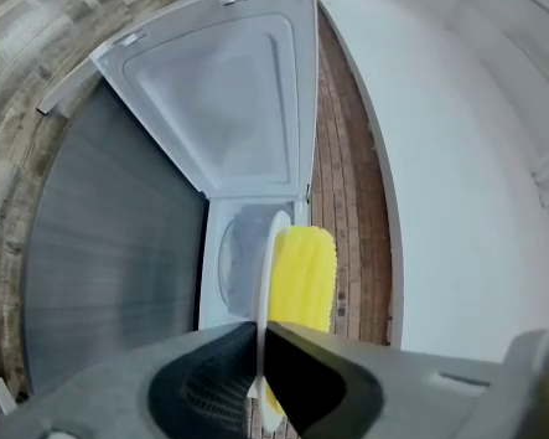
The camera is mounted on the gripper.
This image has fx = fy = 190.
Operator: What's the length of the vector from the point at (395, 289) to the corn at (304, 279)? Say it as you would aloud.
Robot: Seventy-nine centimetres.
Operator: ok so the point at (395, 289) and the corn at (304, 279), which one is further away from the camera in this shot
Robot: The point at (395, 289).
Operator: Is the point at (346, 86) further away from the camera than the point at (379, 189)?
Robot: Yes.
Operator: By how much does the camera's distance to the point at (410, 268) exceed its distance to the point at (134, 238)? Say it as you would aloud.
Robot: Forty-two centimetres.
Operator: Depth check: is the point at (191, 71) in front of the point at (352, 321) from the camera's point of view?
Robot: Yes.
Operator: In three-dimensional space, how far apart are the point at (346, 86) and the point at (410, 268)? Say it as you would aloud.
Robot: One hundred twenty-two centimetres.
